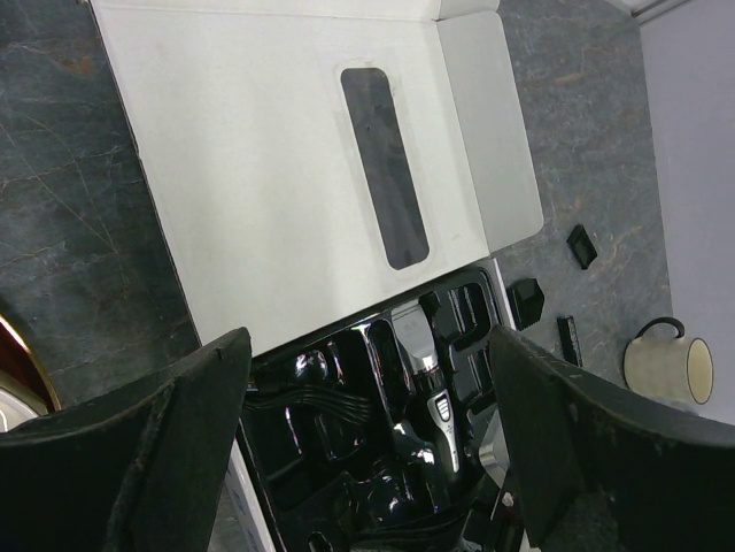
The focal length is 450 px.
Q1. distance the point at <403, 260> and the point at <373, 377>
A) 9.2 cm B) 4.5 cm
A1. A

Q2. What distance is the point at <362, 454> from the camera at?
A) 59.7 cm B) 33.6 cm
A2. B

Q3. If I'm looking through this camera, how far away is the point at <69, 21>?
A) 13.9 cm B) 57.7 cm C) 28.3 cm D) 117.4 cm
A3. C

